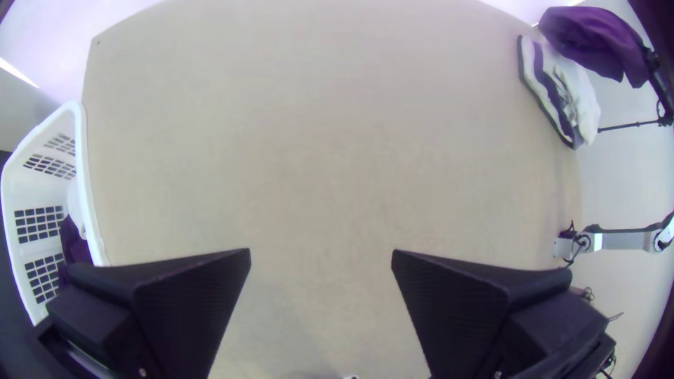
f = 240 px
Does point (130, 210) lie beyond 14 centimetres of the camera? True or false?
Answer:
True.
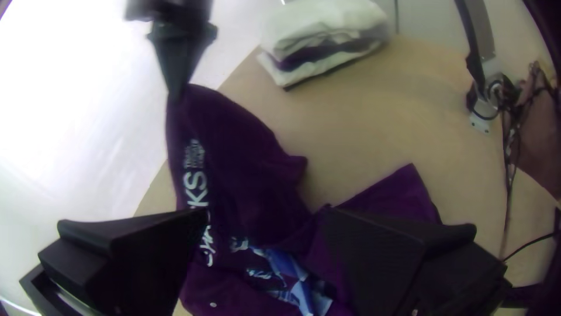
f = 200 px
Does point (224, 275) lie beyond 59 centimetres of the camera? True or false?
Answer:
False.
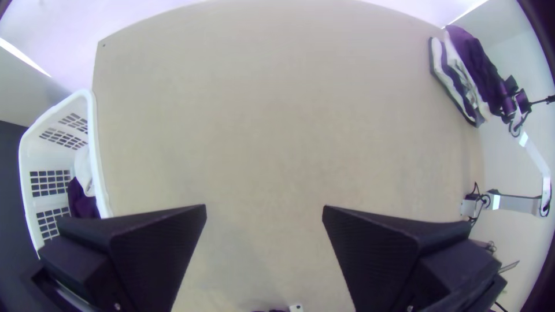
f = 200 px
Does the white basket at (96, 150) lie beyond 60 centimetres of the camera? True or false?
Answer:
False.
